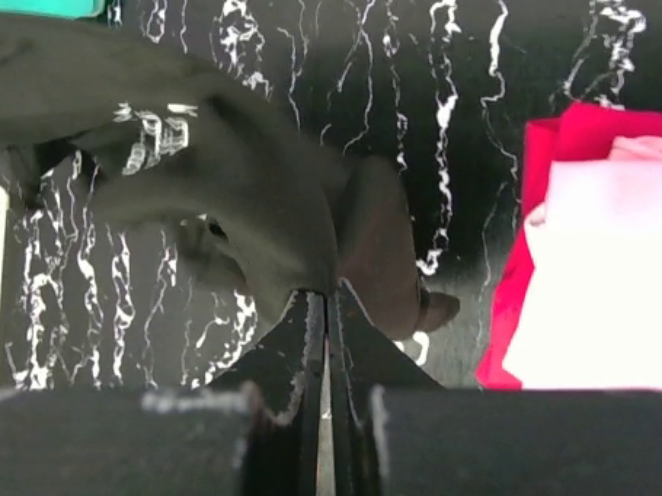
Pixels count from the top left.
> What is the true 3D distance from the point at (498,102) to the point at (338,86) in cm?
14.3 cm
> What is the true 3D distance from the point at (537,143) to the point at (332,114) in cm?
18.7 cm
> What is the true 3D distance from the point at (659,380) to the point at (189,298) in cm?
41.9 cm
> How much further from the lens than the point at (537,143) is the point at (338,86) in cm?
10.6 cm
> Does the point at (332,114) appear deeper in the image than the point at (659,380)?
yes
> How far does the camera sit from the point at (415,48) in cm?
47.1 cm
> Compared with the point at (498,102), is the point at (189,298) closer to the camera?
no
